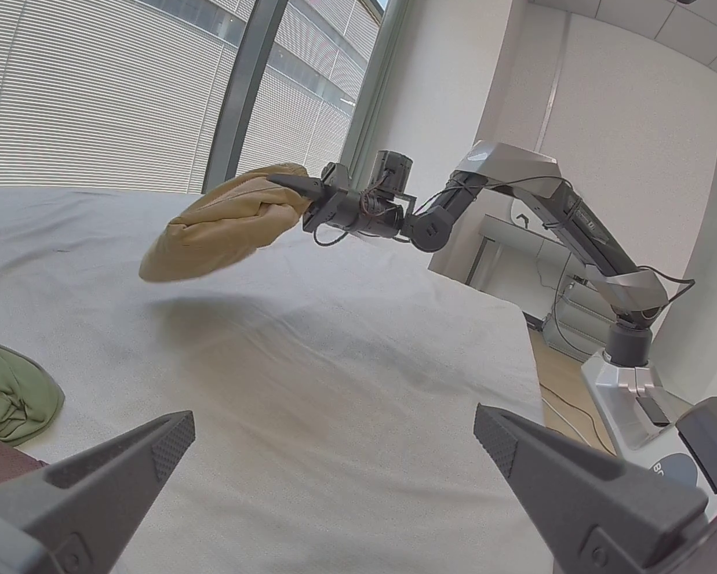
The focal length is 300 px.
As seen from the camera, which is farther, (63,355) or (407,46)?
(407,46)

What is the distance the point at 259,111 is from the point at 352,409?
5.234ft

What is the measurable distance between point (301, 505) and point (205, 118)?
1590 millimetres

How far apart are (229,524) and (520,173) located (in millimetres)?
524

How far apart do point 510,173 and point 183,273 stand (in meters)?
0.459

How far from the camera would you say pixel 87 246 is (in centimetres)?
44.6

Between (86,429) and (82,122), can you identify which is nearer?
(86,429)

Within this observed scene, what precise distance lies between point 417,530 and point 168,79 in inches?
62.80

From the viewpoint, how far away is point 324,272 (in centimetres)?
80.3

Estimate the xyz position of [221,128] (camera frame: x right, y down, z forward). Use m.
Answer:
(-0.689, -0.806, 1.308)

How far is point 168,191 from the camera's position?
4.050 feet

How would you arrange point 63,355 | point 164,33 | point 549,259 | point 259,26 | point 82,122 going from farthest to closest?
point 549,259 → point 259,26 → point 164,33 → point 82,122 → point 63,355

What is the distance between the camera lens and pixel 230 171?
4.485 feet

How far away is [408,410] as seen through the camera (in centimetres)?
40.2

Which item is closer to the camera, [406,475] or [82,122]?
[406,475]

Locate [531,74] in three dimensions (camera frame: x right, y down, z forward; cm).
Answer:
(161.4, -186.7, 213.8)

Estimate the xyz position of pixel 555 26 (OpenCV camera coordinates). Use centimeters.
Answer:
(192.9, -235.8, 193.1)

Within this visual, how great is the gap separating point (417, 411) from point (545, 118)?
2904mm

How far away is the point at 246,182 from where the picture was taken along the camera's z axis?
1.140 ft

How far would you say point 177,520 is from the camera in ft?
0.565

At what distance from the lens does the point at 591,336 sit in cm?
212.3

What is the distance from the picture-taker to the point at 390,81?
1962mm

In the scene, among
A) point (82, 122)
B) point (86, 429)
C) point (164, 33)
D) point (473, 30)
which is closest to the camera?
point (86, 429)
